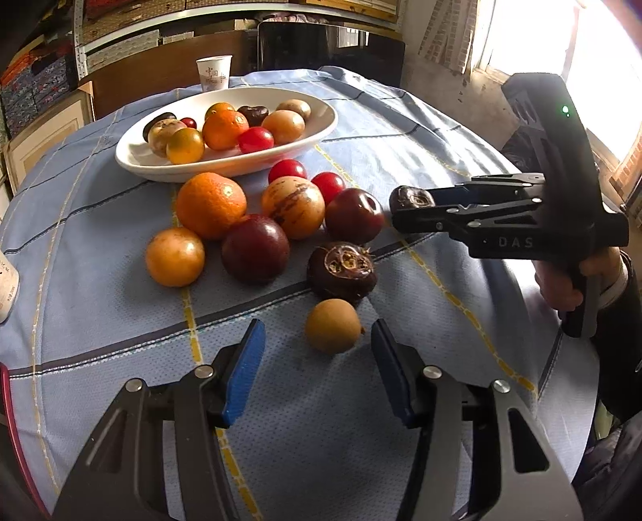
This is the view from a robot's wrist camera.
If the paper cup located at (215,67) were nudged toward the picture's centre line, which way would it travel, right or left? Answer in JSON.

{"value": "right"}

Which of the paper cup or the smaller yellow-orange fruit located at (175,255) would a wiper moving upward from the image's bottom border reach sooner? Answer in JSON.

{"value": "the smaller yellow-orange fruit"}

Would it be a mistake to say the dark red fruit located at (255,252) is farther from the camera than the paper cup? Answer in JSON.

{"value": "yes"}

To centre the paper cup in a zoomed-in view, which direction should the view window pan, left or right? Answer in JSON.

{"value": "left"}

